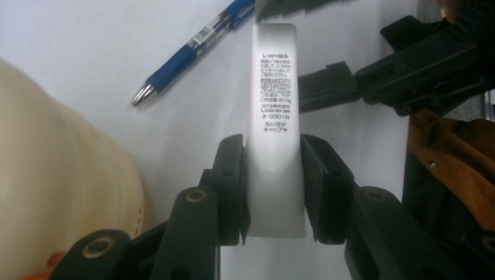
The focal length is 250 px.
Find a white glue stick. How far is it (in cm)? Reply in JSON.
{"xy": [276, 188], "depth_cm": 9.3}
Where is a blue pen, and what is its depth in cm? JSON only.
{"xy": [157, 79], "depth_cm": 16.3}
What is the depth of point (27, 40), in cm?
17.0
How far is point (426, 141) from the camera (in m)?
0.33
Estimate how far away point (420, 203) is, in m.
0.24
